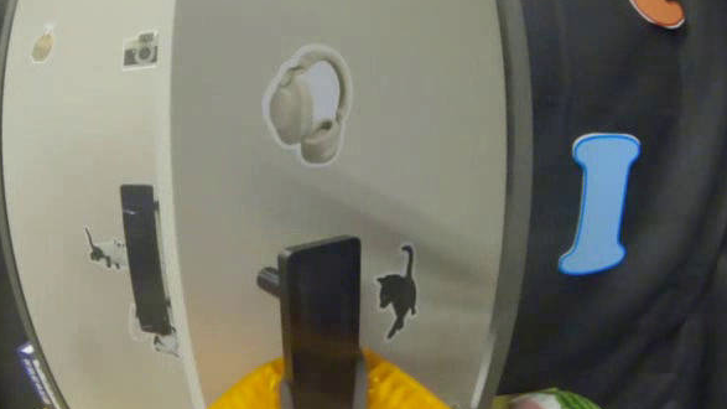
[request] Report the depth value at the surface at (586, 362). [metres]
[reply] 0.541
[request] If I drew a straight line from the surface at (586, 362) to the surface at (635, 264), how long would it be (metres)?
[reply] 0.204
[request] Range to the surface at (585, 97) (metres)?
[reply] 0.449
